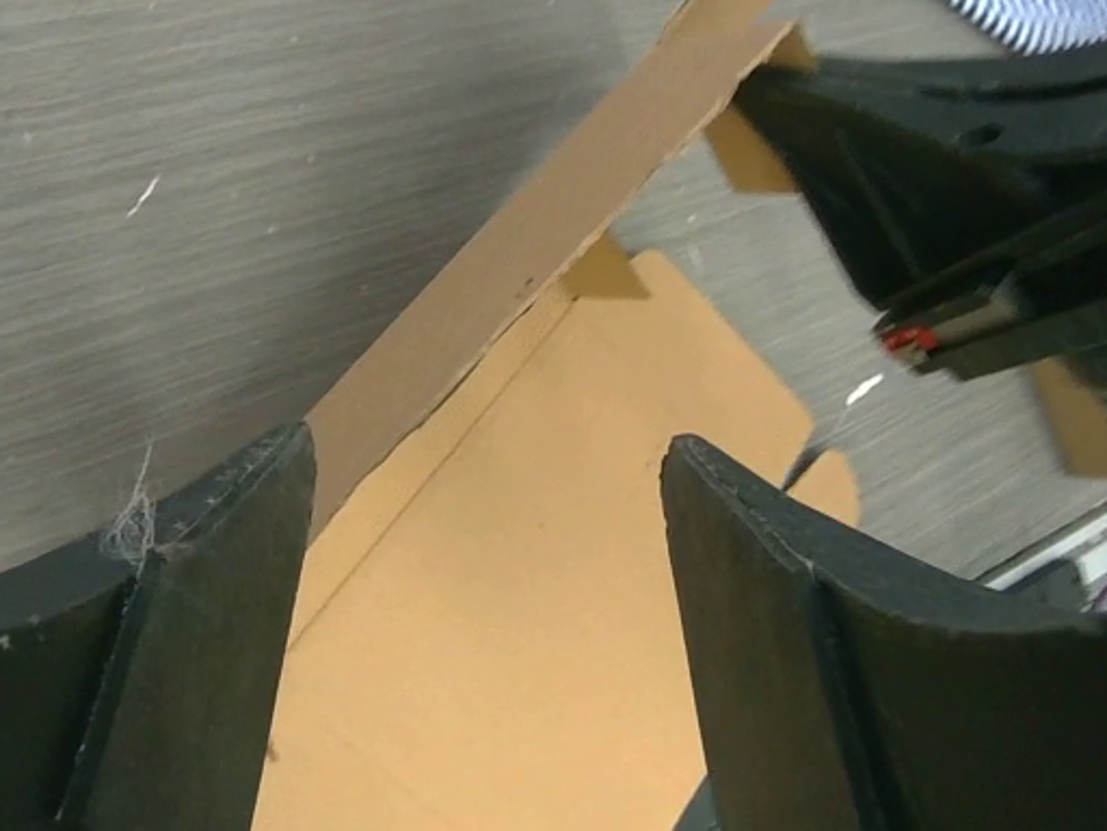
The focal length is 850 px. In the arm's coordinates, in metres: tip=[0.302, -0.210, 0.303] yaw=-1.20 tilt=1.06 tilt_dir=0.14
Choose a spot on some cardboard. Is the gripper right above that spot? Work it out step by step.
Cardboard: pixel (487, 695)
Going straight down, the gripper lands at: (263, 440)
Offset right in the picture ≈ 0.119 m
Offset up in the picture ≈ -0.132 m
Picture right, in the arm's axes = (cos(yaw), sin(yaw)) = (cos(-1.20), sin(-1.20)) = (0.362, -0.932)
Picture up, in the arm's axes = (-sin(yaw), cos(yaw)) = (0.932, 0.362)
Move = offset right * picture right + offset up * picture up = 0.119 * (0.362, -0.932) + (-0.132) * (0.932, 0.362) = (-0.080, -0.159) m
Goal = tip + move = (0.302, -0.210) + (-0.080, -0.159) = (0.222, -0.369) m
Length of the move = sqrt((-0.080)^2 + (-0.159)^2) = 0.178 m
Lined up (within 0.02 m)? 0.178 >= 0.02, so no
